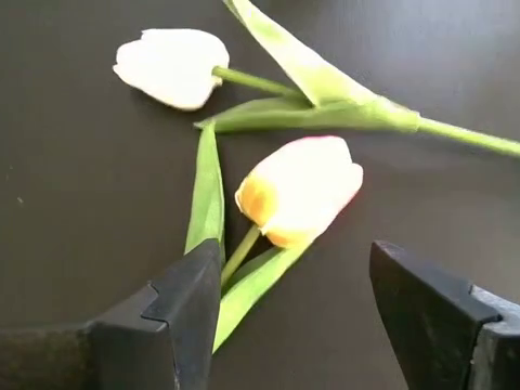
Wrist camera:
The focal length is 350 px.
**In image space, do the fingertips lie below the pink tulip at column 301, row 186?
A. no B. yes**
B

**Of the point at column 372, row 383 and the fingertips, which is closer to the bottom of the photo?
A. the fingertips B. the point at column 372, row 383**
B

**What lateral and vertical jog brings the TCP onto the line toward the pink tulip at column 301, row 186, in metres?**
left 0.001 m; up 0.014 m

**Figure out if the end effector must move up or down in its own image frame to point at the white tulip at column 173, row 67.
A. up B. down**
A

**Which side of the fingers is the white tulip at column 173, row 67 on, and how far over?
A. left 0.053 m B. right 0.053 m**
A

